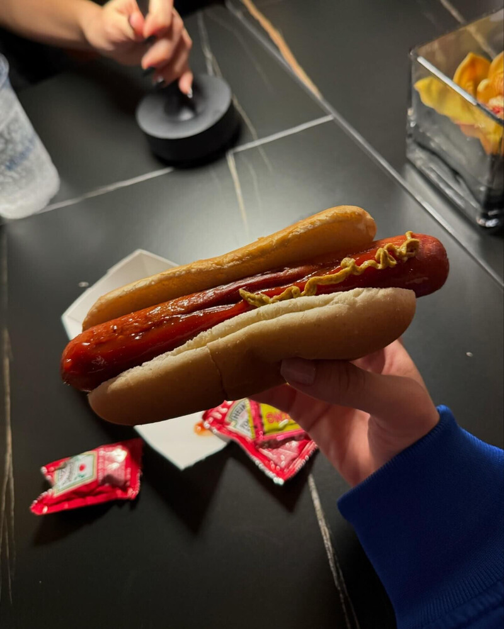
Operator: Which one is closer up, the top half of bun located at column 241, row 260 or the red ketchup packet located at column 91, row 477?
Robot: the top half of bun
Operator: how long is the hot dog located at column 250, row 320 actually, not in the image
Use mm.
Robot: 175 mm
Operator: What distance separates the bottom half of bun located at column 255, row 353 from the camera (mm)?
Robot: 314 mm
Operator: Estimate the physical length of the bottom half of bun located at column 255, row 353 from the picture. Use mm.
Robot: 146 mm
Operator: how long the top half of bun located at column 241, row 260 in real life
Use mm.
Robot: 137 mm
